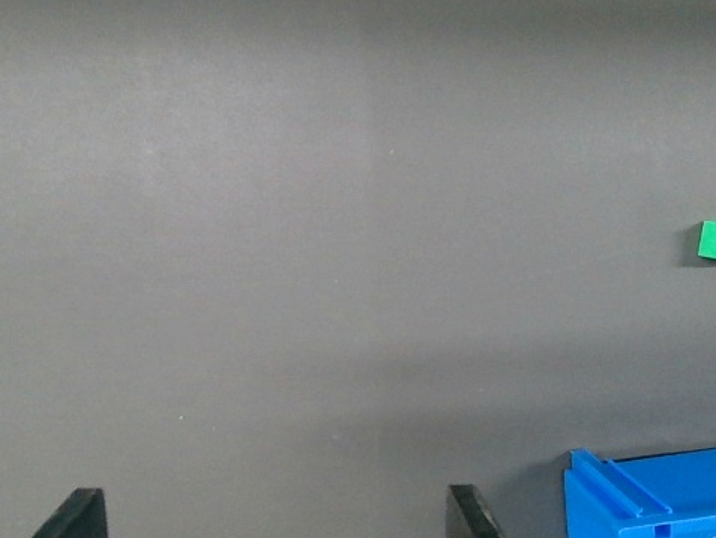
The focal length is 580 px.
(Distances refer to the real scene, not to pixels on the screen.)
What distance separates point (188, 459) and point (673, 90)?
1.989 ft

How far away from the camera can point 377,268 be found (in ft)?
1.913

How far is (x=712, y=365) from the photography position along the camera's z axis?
2.046 feet

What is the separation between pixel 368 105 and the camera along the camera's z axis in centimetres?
57.1

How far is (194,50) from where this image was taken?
55.0 cm

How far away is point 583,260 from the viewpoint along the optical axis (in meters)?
0.603

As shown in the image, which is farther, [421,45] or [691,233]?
[691,233]

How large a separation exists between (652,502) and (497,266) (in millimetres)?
251

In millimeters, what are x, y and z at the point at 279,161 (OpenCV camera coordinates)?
(-76, -103, 566)

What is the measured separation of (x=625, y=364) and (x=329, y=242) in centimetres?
33.1

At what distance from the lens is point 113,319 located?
22.14 inches

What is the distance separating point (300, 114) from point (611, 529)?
46.1 cm

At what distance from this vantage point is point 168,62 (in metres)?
0.549

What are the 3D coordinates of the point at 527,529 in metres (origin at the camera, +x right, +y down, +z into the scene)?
(0.181, 0.279, 0.619)

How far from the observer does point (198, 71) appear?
552 mm

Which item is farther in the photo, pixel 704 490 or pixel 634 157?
pixel 634 157

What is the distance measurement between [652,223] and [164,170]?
486 millimetres

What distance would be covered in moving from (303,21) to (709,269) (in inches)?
18.62

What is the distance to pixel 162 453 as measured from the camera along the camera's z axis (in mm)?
577

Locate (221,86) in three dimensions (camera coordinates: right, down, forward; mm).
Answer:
(-131, -173, 555)

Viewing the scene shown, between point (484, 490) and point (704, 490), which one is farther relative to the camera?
point (484, 490)
